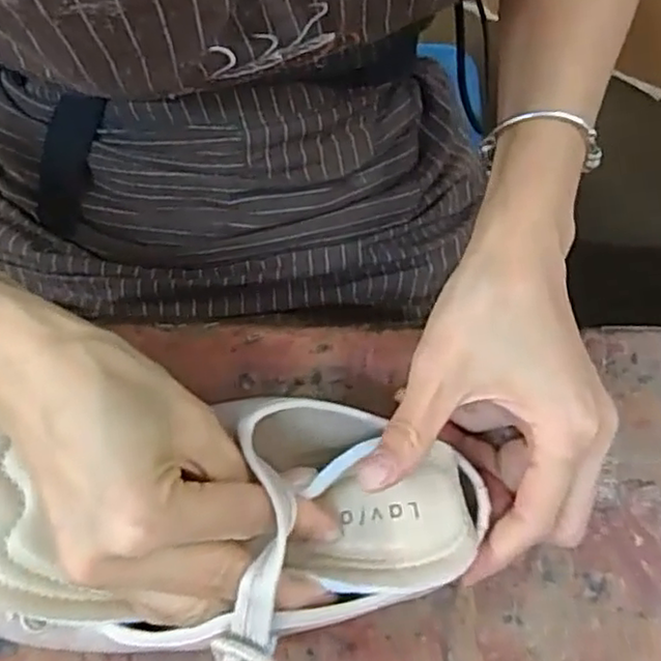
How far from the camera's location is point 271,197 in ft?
1.25

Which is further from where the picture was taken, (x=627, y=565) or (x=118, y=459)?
(x=627, y=565)

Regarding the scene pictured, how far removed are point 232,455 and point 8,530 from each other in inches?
3.57

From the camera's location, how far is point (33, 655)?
30.9cm

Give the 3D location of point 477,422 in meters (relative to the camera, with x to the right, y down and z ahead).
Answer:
(0.066, 0.039, 0.318)

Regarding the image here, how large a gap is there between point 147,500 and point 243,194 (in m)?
0.20

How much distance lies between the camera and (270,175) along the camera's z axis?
375 mm

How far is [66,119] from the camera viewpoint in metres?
0.36

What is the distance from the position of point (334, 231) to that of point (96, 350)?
19.1 cm

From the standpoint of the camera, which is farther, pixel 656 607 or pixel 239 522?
pixel 656 607

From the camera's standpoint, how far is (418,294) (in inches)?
17.26

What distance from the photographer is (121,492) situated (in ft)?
0.75

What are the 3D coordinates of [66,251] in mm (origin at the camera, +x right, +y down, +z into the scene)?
(-163, -51, 426)

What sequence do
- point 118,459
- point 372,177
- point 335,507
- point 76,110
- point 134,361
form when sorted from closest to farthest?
point 118,459 → point 134,361 → point 335,507 → point 76,110 → point 372,177

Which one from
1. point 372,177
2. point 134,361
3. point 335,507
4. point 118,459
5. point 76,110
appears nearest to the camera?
point 118,459

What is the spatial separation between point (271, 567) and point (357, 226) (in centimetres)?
21.7

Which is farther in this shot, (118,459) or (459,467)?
(459,467)

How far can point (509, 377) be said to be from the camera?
10.61 inches

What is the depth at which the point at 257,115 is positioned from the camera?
1.144ft

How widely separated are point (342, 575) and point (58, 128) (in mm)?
264

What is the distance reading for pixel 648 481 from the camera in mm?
316

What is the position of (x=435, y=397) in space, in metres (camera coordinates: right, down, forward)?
(0.041, 0.024, 0.272)

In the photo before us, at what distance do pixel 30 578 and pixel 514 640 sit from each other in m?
0.19
